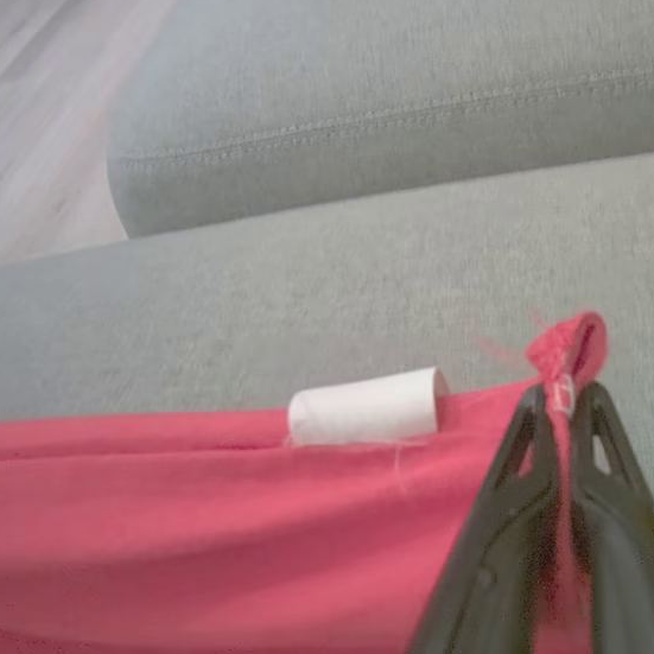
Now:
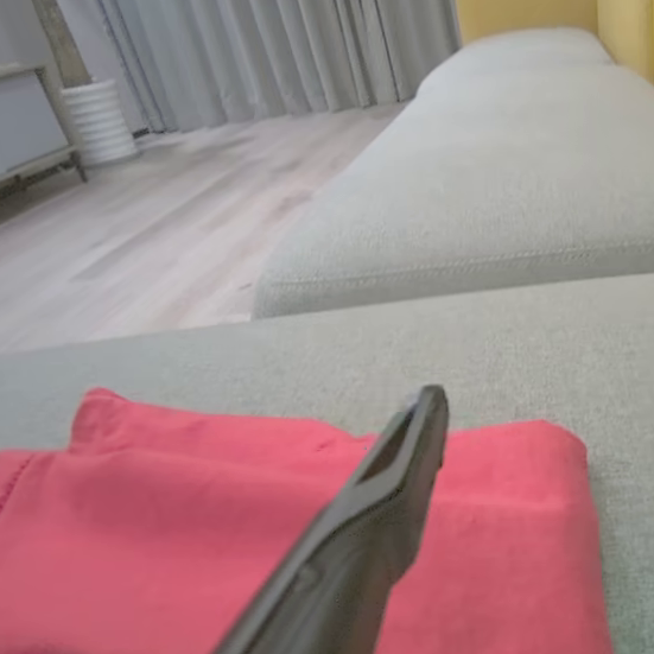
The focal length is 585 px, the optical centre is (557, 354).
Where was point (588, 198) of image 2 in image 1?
out of view
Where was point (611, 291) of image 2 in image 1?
[530, 239]
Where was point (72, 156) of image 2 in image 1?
out of view
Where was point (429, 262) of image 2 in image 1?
[309, 121]
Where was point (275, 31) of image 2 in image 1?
out of view
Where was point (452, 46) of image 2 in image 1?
out of view
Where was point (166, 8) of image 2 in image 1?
out of view
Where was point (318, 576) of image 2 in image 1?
on the gripper
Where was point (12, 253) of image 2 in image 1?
out of view
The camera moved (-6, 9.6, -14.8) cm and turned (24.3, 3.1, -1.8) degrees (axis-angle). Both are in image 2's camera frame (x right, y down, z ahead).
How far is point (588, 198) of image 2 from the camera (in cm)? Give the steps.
In image 1: out of view, so can't triangulate
Depth ≈ 58.4 cm
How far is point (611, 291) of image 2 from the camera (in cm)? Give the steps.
In image 1: (530, 239)
Lens distortion: small
With the camera's turn undone = (530, 239) rotated by (-24.3, -3.1, 1.8) degrees = (497, 490)
Parallax in y = 490 - 291 = 199 px
Pixels from centre = 490 - 354 = 136 px
Depth = (focal length * move down - pixels from centre * move ahead) / parallax = (585 * 9.6 - 136 * (-14.8)) / 199 = (5616 - (-2012.8)) / 199 = 7628.8 / 199 = 38.3 cm
